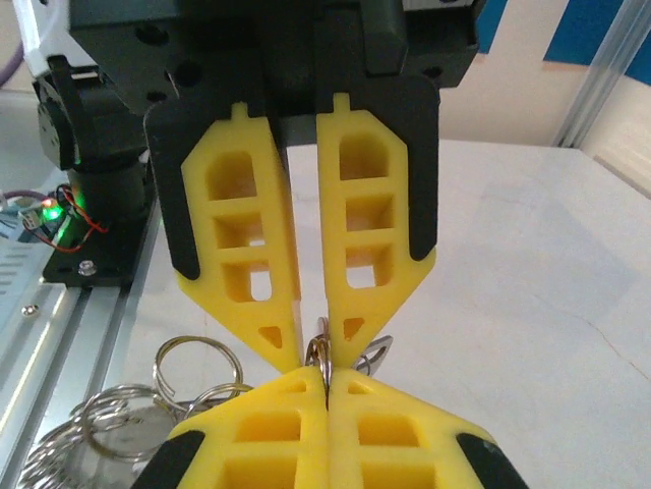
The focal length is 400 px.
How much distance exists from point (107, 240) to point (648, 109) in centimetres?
81.8

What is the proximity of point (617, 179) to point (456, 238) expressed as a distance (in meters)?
0.400

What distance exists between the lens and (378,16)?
8.0 cm

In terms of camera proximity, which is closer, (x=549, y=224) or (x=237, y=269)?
(x=237, y=269)

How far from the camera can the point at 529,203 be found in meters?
0.550

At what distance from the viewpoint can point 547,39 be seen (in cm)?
66.9

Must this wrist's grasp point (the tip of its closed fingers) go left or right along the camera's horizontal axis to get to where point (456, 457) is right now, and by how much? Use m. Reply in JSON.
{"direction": "right", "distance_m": 0.018}

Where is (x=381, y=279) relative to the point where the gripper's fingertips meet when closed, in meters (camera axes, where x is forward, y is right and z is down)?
(0.001, 0.013, -0.025)

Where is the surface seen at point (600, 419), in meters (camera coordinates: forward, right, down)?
(0.298, 0.208, 0.131)

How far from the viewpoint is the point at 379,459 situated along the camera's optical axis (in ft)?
0.192

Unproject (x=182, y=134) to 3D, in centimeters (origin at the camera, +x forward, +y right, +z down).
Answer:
(8.3, -2.9, -2.3)

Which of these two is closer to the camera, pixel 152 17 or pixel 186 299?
pixel 152 17

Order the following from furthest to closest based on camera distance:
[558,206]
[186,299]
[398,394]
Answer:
[558,206]
[186,299]
[398,394]

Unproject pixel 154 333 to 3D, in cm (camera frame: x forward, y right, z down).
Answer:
(30.4, -12.9, 6.8)

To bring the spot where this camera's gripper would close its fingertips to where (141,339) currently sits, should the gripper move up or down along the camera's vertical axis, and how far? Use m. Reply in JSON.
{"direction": "down", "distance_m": 0.038}

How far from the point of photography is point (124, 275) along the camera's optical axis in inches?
13.13

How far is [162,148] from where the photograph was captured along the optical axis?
0.083 m

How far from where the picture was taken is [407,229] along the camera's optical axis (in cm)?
8.8

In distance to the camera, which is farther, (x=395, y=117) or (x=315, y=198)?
(x=315, y=198)

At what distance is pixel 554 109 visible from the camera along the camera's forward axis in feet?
2.484

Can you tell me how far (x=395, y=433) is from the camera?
73mm

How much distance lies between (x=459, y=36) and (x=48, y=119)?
12.49 inches

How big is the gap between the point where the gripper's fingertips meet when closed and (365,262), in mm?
31

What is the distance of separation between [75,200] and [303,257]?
217 mm

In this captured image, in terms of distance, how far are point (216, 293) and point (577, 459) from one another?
300 mm

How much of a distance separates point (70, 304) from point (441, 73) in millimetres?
324

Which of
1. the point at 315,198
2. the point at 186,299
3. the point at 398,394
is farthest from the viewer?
the point at 315,198
